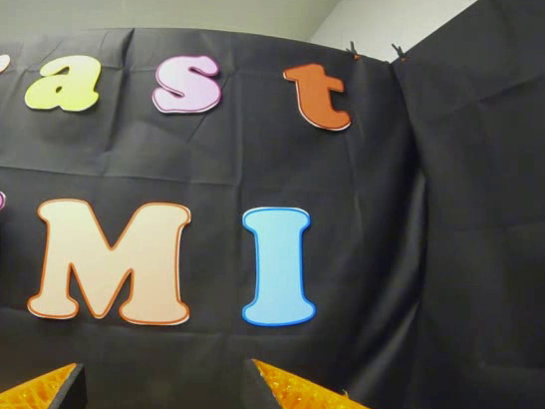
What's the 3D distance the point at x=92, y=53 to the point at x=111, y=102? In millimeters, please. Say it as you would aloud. Two hundred seventy-five millimetres
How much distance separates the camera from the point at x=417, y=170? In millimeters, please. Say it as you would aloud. Nine hundred fifty millimetres
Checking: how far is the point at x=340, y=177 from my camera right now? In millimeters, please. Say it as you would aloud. Eight hundred seventy-nine millimetres
